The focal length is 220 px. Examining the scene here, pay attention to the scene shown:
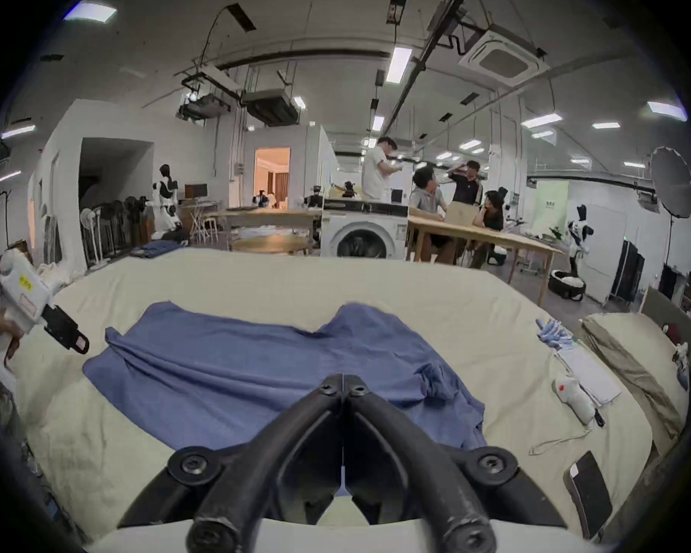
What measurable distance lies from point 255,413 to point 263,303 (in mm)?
322

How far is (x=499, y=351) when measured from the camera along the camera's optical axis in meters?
0.379

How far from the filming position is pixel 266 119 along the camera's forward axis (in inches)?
181.36

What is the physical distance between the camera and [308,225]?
163.7 centimetres

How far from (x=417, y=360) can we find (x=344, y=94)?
885.5 cm

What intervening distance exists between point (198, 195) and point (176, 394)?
5.878 metres

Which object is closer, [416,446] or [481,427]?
[416,446]

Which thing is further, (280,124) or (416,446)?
(280,124)

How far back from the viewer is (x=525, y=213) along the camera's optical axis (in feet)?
15.623

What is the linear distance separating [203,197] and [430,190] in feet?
17.583

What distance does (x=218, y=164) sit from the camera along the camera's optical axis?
15.932 feet

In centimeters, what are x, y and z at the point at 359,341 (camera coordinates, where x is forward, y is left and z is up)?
(37.7, -2.6, -11.7)

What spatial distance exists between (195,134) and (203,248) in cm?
568.6

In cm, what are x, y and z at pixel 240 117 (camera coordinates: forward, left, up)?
(465.8, 301.5, 463.4)

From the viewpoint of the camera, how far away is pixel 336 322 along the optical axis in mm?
393

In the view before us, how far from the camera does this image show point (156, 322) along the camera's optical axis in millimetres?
360

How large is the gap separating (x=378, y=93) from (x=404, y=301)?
28.166ft

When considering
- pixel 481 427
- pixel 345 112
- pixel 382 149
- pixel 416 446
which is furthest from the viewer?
pixel 345 112

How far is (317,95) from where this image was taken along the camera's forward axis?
236.09 inches

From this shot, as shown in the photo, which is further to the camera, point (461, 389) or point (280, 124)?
point (280, 124)

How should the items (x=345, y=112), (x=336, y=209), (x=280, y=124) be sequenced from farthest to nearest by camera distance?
1. (x=345, y=112)
2. (x=280, y=124)
3. (x=336, y=209)

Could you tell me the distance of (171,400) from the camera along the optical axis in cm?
20.9

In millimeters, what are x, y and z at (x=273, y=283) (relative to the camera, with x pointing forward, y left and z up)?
(650, 226, -21)
